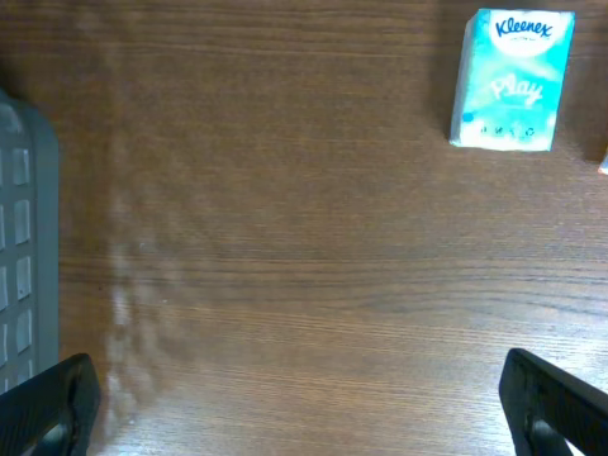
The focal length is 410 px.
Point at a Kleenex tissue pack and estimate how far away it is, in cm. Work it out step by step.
Pixel: (517, 44)
Opposite edges: (460, 70), (562, 86)
Size in the image = sqrt((562 - 460)**2 + (86 - 70)**2) = 103 px
Real size ~ 5.5 cm
Depth = focal length * real size / size in the image = 410 * 5.5 / 103 = 21.9 cm
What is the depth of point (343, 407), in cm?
30.6
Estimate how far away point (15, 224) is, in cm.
26.4
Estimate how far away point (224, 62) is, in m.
0.274
